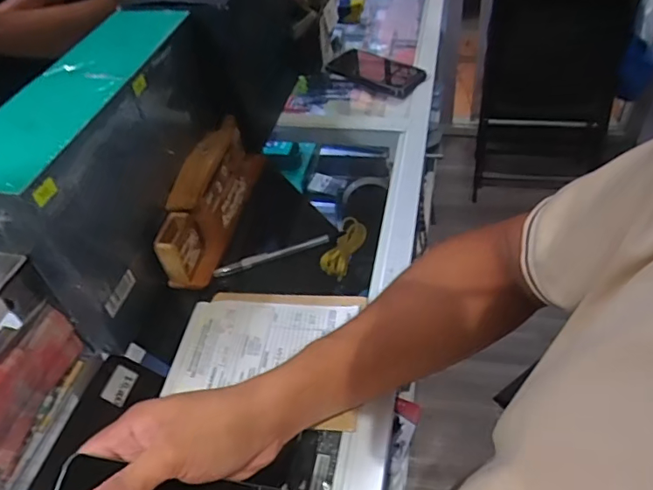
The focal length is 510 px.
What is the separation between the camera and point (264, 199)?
816mm

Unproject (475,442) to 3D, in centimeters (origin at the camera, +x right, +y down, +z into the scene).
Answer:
(43.3, 57.4, 146.4)

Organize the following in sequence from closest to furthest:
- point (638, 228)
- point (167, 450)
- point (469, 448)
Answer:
point (638, 228) < point (167, 450) < point (469, 448)

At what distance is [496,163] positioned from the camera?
7.595 ft

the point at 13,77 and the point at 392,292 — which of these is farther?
the point at 13,77

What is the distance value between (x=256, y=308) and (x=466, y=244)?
8.47 inches

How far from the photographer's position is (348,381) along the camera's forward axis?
36.8 centimetres

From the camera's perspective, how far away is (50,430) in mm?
444

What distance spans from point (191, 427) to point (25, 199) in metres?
0.199

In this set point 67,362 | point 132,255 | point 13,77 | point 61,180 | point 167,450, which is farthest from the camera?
point 13,77

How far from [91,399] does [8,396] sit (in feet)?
0.403

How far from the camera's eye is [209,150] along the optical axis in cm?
60.1

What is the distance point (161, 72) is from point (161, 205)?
0.238m

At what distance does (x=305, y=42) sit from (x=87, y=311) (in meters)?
0.617

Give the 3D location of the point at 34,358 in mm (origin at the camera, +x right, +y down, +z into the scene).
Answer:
(-237, 92, 421)

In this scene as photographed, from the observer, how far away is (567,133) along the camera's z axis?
244.9 centimetres

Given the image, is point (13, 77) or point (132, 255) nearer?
point (132, 255)

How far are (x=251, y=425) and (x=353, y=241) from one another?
1.837 feet

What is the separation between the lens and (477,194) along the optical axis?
2316 mm

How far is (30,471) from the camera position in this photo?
0.427 m

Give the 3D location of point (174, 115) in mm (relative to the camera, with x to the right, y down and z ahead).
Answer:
(-216, -184, 732)

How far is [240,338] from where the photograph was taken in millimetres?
484

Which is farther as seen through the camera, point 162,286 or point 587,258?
point 162,286
